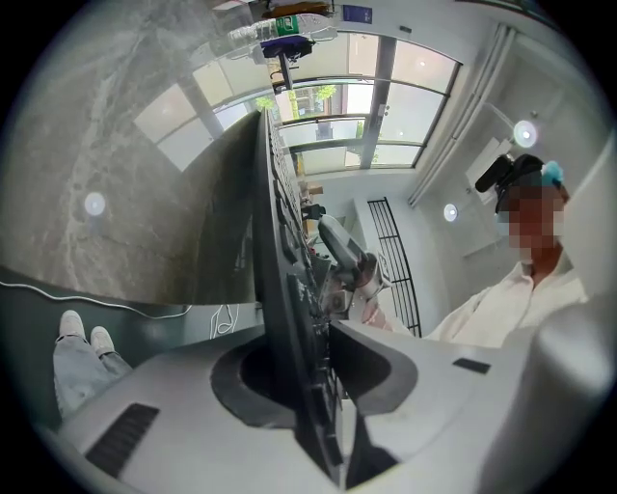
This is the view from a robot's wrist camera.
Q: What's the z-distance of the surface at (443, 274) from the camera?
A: 12.8 feet
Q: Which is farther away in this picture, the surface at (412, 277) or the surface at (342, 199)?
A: the surface at (342, 199)
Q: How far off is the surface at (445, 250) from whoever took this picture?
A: 13.1 feet
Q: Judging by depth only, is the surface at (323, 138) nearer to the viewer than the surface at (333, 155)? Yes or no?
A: yes
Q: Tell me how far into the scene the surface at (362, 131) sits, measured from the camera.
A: 9.6 feet
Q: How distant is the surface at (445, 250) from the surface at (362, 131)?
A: 15.3 feet
